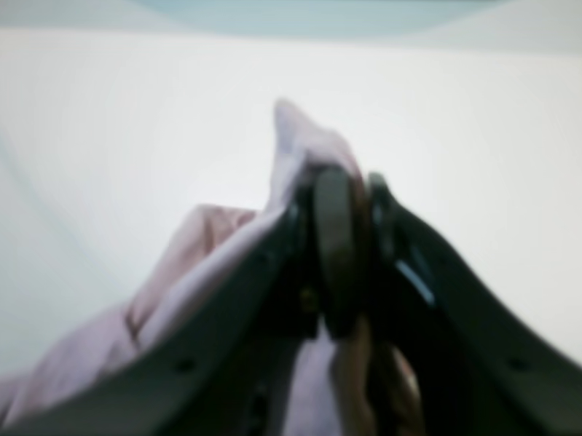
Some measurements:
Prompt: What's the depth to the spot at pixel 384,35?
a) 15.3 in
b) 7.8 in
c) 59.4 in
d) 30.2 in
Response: a

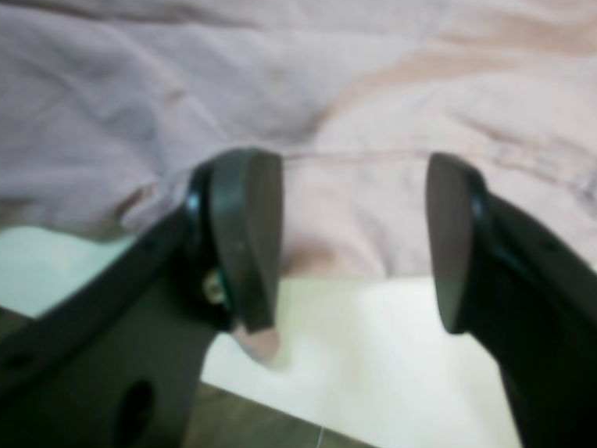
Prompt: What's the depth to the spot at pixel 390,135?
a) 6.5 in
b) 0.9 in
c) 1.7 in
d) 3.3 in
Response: a

